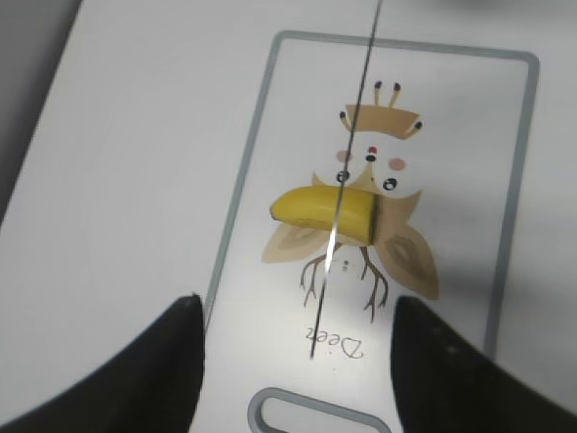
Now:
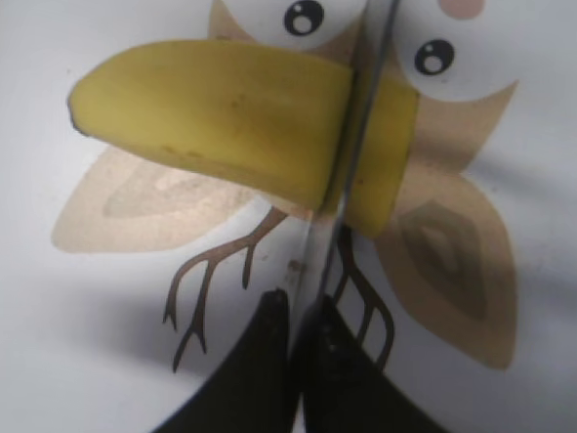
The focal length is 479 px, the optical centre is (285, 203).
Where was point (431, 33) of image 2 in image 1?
[387, 176]
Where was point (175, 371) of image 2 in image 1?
[305, 307]
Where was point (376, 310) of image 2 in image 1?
[380, 279]
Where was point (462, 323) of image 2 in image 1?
[415, 282]
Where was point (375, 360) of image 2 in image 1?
[382, 299]
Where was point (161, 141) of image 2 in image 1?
[297, 216]
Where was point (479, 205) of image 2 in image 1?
[415, 234]
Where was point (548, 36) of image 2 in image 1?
[431, 172]
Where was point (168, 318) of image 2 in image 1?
[301, 285]
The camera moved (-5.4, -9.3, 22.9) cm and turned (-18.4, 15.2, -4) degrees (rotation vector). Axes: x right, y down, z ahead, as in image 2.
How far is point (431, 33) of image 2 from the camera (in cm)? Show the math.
Same point in image 1: (387, 176)
Lens distortion: small
Corrected for the turn = (387, 176) rotated by (18.4, -15.2, 4) degrees = (267, 18)
Shift in x = 267 − 431 = -164 px
Pixels from centre = 267 − 285 = -18 px
Depth = (focal length × move right − pixels from centre × move ahead) / shift = (479 × (-5.4) − (-18) × 22.9) / (-164) = (-2586.6 − (-412.2)) / (-164) = -2174.4 / (-164) = 13.3 cm
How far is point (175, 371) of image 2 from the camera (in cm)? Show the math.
Same point in image 1: (305, 307)
Lens distortion: small
Corrected for the turn = (305, 307) rotated by (18.4, -15.2, 4) degrees = (174, 148)
Shift in y = 148 − 371 = -223 px
Pixels from centre = 148 − 203 = -55 px
Depth = (focal length × move down − pixels from centre × move ahead) / shift = (479 × (-9.3) − (-55) × 22.9) / (-223) = (-4454.7 − (-1259.5)) / (-223) = -3195.2 / (-223) = 14.3 cm
